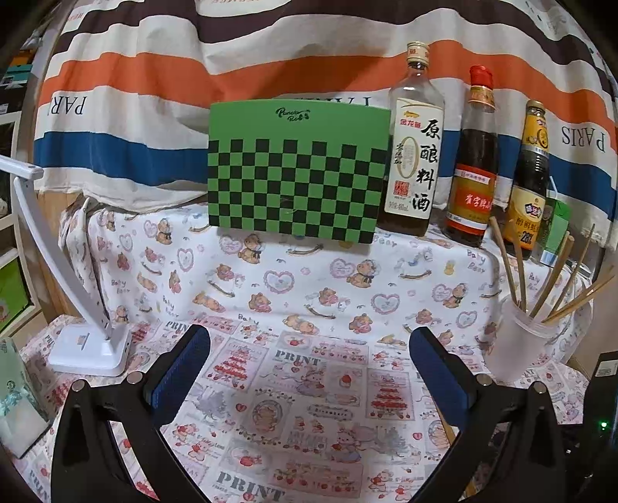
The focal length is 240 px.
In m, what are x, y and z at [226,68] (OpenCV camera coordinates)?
(-0.108, -0.250, 0.226)

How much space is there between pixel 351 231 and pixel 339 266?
0.05 m

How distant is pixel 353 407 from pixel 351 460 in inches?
2.44

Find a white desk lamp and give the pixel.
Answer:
(89, 348)

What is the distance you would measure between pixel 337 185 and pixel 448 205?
181 mm

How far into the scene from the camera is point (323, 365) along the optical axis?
0.848 feet

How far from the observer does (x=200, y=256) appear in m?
0.28

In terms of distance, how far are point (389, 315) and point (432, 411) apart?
0.443ft

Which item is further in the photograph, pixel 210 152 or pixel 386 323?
pixel 386 323

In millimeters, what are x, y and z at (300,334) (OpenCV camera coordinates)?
(-9, 101, 304)

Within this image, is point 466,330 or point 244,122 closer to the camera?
point 244,122

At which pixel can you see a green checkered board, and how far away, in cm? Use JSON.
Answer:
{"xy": [297, 170], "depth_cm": 20.7}

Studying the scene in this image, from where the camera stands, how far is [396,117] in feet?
0.72

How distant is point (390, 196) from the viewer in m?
0.26

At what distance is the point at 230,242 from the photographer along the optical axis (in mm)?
267

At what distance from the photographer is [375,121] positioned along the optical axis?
0.18 m

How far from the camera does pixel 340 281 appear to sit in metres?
0.27

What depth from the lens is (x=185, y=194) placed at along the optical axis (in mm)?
307

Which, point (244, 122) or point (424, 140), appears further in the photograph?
point (424, 140)
